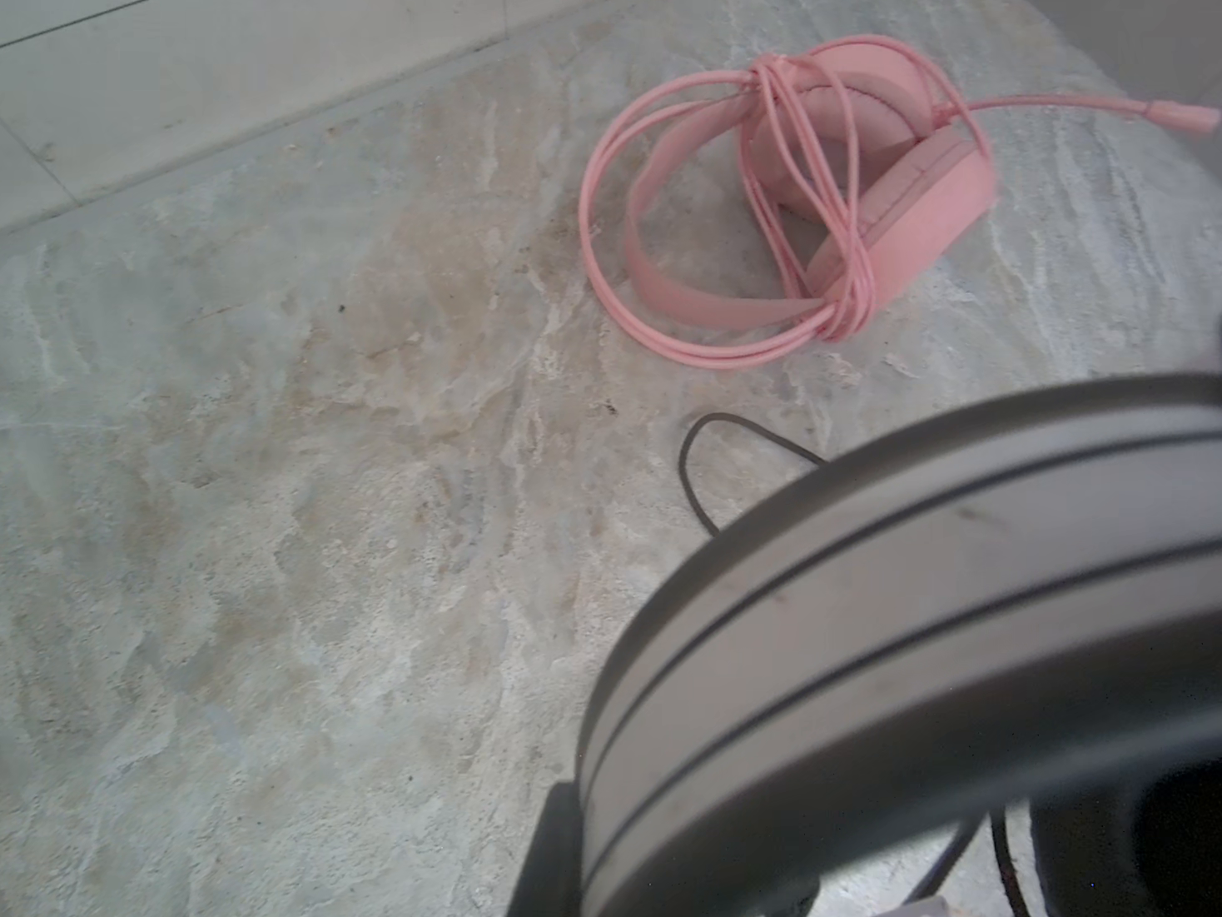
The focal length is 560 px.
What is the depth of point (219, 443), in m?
0.320
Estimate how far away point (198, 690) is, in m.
0.281
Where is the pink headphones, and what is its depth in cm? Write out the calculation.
Pixel: (859, 94)
Endpoints: (858, 36), (925, 267)
Size in pixels = √((925 - 858)² + (267 - 36)²) = 241 px
Physical size ≈ 13.1 cm
Distance = focal length · physical size / size in pixels = 560 · 13.1 / 241 = 30.4 cm
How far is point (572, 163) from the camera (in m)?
0.398
